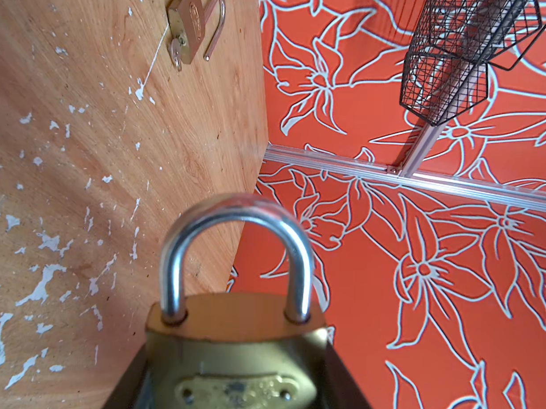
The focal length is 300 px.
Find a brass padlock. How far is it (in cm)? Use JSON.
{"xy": [235, 356], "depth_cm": 7.2}
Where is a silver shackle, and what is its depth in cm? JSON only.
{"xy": [241, 206], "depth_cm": 6.9}
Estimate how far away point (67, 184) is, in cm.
20.5
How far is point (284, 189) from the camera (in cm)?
90.0
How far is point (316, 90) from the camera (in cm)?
71.0
